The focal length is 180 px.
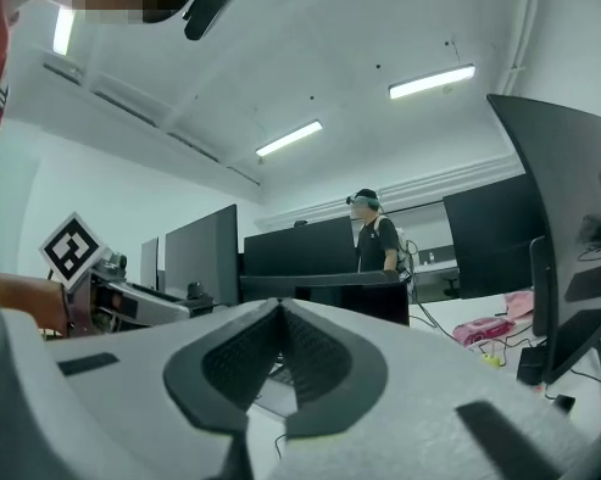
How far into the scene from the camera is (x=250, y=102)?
234.1 cm

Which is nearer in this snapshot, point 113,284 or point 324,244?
point 113,284

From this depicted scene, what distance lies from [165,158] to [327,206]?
3.140m

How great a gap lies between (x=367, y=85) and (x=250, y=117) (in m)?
1.990

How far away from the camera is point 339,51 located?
1.610 m

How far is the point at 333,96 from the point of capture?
7.722 ft

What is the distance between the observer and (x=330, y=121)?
2865 mm

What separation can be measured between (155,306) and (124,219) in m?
2.900

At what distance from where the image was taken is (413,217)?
308.7cm

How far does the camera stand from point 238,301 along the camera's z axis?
0.444m

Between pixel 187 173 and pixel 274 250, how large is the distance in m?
3.076

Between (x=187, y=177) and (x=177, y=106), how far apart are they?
4.223 feet

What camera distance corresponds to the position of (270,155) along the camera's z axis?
3.764 m

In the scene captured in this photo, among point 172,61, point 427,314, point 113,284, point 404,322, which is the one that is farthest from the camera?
point 172,61

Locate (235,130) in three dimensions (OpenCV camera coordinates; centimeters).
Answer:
(-119.1, -202.7, 291.2)

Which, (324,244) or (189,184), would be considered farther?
(189,184)

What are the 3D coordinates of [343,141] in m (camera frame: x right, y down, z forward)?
(0.929, -2.007, 3.458)

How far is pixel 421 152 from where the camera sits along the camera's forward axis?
8.988 ft

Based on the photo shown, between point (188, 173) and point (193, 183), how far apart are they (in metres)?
0.212

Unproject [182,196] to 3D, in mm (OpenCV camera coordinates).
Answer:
(-2077, -716, 2774)

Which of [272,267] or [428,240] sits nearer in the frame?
[272,267]

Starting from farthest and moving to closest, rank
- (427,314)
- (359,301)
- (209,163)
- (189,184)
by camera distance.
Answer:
1. (209,163)
2. (189,184)
3. (427,314)
4. (359,301)

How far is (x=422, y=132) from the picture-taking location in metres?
2.680
